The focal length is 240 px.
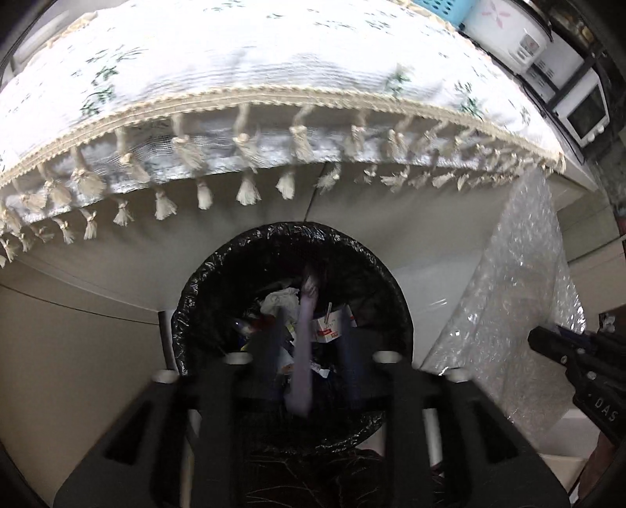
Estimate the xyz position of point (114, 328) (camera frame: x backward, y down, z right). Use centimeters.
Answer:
(-39.9, 16.5, -45.0)

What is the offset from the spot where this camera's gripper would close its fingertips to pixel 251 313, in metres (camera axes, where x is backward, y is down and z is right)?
(-0.299, 0.071, -0.110)

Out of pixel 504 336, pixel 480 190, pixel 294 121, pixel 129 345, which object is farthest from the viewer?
pixel 129 345

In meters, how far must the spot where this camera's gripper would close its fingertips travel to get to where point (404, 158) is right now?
0.128

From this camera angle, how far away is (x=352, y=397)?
0.065m

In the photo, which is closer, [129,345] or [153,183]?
[153,183]

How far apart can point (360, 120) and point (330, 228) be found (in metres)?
0.185

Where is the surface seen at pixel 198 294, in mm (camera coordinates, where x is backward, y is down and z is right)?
(-237, 40, -120)

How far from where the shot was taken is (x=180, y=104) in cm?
7.5

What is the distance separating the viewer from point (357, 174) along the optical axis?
0.579 ft

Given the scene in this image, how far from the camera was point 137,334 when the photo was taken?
0.505 meters

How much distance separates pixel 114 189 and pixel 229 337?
1.040 feet

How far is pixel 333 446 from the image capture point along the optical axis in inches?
8.24

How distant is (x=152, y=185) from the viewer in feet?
0.372

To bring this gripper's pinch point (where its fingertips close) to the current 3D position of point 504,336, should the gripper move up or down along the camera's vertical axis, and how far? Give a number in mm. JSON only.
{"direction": "down", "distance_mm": 23}

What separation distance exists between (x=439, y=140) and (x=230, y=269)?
248 mm

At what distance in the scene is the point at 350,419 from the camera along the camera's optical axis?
243 millimetres

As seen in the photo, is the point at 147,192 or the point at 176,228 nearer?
the point at 147,192

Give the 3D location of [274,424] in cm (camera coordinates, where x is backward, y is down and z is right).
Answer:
(-24.5, 20.8, -4.6)

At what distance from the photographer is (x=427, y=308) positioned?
951 mm

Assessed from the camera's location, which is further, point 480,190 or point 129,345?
point 129,345

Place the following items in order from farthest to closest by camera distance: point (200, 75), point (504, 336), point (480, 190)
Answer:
point (480, 190) → point (504, 336) → point (200, 75)

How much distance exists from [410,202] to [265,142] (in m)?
0.232

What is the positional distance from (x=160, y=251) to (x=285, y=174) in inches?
8.56

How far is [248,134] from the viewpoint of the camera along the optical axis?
10.3 centimetres

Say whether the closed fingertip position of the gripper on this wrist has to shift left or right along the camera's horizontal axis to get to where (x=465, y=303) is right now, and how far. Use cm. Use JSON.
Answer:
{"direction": "right", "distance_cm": 10.0}
